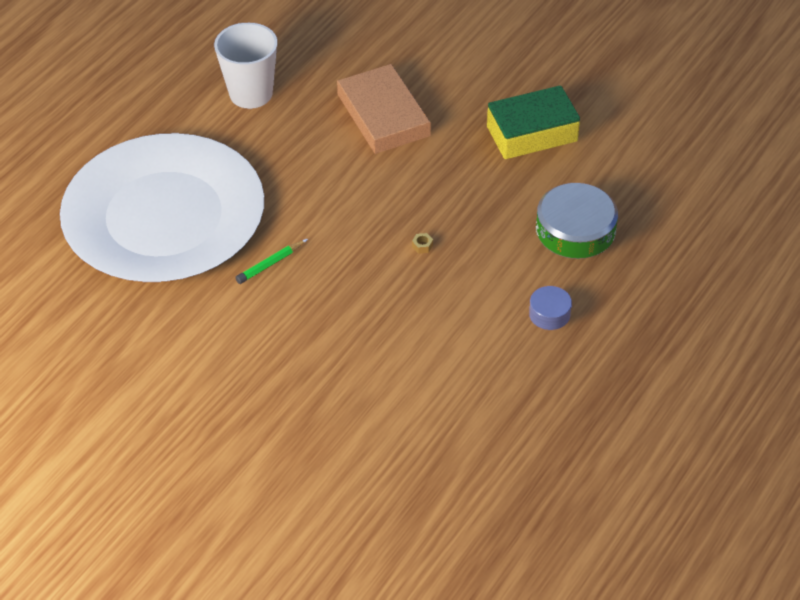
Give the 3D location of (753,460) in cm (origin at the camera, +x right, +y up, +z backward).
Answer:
(33.7, -15.3, -158.2)

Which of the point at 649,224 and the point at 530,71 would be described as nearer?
the point at 649,224

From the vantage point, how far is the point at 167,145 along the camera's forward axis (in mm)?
1844

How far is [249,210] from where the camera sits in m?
1.779

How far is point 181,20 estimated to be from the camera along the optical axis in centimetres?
200.2

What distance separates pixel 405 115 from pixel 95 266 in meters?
0.390

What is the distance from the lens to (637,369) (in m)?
1.653

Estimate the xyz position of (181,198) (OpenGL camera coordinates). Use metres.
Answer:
(-0.238, 0.111, -1.805)

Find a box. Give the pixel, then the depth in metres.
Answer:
(383,108), 1.866 metres

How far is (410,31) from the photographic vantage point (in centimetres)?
198.5

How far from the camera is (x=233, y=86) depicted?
6.154 ft

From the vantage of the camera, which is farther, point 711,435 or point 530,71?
point 530,71

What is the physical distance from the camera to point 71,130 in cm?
188.1

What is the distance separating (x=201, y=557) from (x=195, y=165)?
49.8 centimetres

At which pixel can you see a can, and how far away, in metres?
[576, 220], 1.736 metres

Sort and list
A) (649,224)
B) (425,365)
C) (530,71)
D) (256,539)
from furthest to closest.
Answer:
1. (530,71)
2. (649,224)
3. (425,365)
4. (256,539)

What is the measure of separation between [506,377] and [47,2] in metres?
0.791

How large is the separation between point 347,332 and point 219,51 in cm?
39.1

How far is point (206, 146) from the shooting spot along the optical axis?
1841 mm
